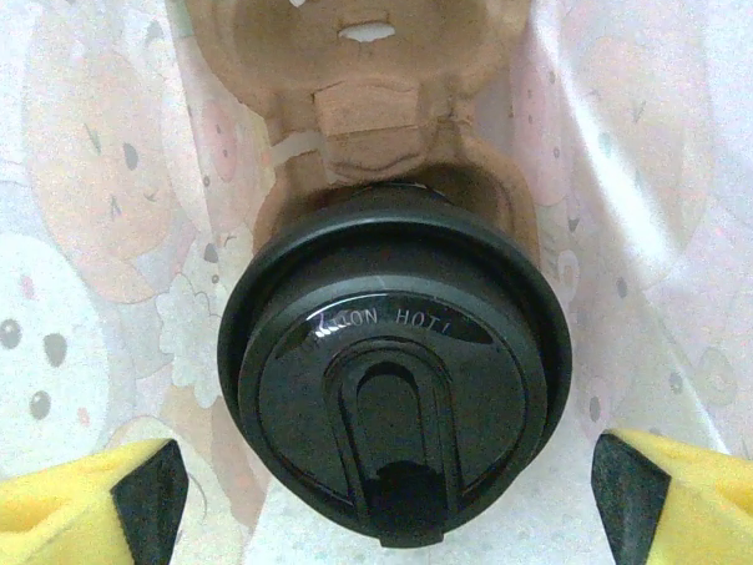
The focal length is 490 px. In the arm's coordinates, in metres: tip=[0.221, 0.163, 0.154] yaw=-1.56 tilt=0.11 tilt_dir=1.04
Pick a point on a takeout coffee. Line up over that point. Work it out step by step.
Takeout coffee: at (395, 403)
Spot straight below the gripper: (394, 408)
Gap right in the image: about 0.000 m
Gap up in the image: about 0.001 m
Image right, in the arm's axes = (cos(yaw), sin(yaw)) = (cos(-1.56), sin(-1.56)) = (0.011, -1.000)
Image up, in the arm's axes = (-sin(yaw), cos(yaw)) = (1.000, 0.011)
Move = gap right * image right + gap up * image up = 0.000 * (0.011, -1.000) + 0.001 * (1.000, 0.011) = (0.001, 0.000) m
Target = tip + move = (0.221, 0.163) + (0.001, 0.000) = (0.222, 0.163) m
Length of the move = sqrt(0.001^2 + 0.000^2) = 0.001 m
Lined up to begin with (within 0.02 m)? 0.001 < 0.02, so yes
